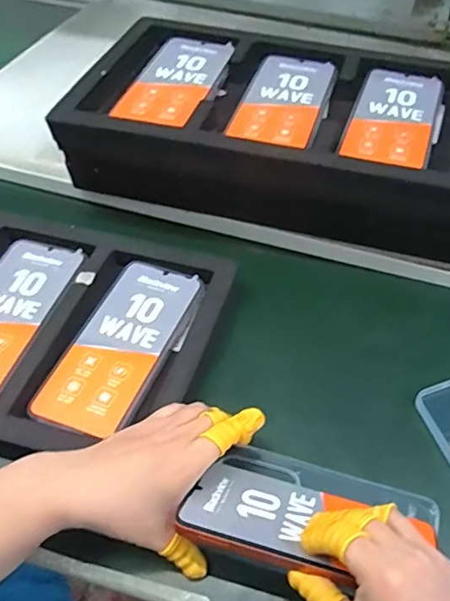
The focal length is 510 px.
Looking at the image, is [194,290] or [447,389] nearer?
[447,389]

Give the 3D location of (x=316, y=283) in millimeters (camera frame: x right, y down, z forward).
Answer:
(91, -15, 506)

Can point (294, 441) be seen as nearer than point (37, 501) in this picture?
No

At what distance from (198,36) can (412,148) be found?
0.921 feet

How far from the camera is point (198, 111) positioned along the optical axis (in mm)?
490

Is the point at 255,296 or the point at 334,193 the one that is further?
the point at 255,296

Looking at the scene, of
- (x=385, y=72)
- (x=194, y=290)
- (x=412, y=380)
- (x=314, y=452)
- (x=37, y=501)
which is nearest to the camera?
(x=37, y=501)

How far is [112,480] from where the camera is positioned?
1.033 ft

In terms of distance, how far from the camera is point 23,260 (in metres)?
0.515

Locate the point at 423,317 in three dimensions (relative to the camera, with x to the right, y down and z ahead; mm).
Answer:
(187, 17, 469)

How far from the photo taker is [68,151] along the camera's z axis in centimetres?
51.9

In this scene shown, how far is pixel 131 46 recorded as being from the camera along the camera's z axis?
0.579m

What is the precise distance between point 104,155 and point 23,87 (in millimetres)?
347

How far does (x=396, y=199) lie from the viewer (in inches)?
16.84

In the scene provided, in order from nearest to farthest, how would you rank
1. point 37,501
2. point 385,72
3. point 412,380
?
point 37,501 < point 412,380 < point 385,72

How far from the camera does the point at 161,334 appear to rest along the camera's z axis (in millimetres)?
447

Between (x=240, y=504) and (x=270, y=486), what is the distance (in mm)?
33

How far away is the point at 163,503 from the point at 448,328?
301 mm

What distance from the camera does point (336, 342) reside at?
46.2 cm

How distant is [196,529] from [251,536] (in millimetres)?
35

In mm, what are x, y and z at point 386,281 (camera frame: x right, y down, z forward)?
(161, -18, 500)

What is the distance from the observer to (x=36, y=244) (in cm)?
52.6

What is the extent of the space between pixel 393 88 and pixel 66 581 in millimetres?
630
